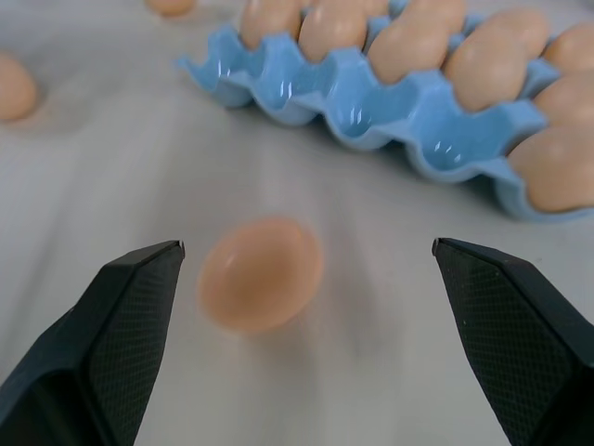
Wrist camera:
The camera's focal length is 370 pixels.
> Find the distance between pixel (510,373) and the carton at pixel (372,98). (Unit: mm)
I get 166 millimetres.
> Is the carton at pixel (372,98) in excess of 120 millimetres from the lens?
yes
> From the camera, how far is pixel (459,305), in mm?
Depth: 89 millimetres.
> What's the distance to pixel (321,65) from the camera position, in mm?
212 millimetres from the camera.
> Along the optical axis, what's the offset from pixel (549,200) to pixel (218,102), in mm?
My estimate is 93 millimetres.
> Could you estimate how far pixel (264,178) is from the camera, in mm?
199 millimetres.
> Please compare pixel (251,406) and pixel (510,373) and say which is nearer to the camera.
pixel (510,373)
